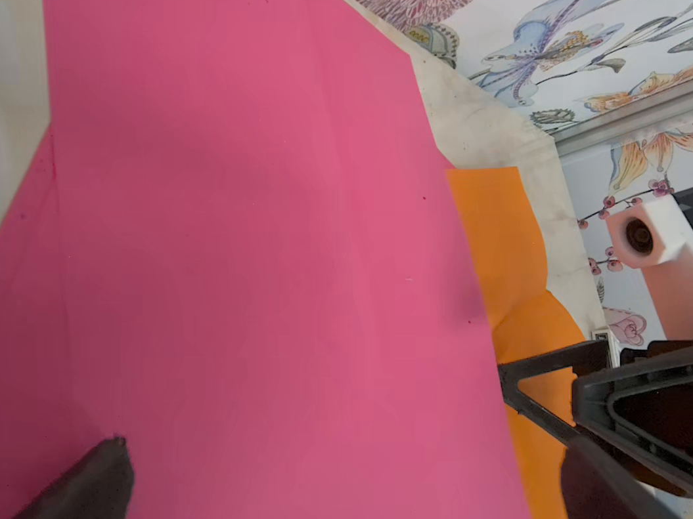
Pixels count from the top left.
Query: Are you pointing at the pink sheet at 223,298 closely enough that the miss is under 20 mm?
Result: no
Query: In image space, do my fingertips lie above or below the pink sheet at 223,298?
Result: In the image, the fingertips are below the pink sheet at 223,298.
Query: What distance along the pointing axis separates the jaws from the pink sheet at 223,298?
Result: It's 1.6 in.
